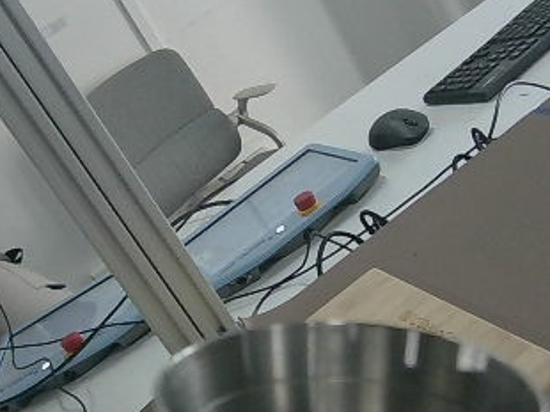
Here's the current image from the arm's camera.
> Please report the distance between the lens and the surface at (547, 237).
approximately 62.9 centimetres
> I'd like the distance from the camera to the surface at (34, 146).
approximately 62.0 centimetres
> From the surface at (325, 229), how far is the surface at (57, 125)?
approximately 52.8 centimetres
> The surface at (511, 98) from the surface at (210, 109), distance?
approximately 156.5 centimetres
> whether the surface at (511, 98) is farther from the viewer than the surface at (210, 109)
no
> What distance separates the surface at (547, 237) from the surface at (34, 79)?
approximately 40.3 centimetres
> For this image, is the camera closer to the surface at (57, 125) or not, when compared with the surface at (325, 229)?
yes
